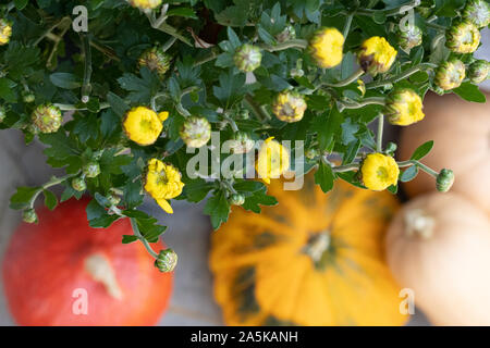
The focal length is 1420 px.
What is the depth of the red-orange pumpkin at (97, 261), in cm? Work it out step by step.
Endpoints: (2, 275), (174, 275)
Real span ≈ 12.9 cm
Span in the image = 174 − 2 = 172 px
Distance from the camera = focal length × real span / span in the image = 1420 × 12.9 / 172 = 106.5 cm
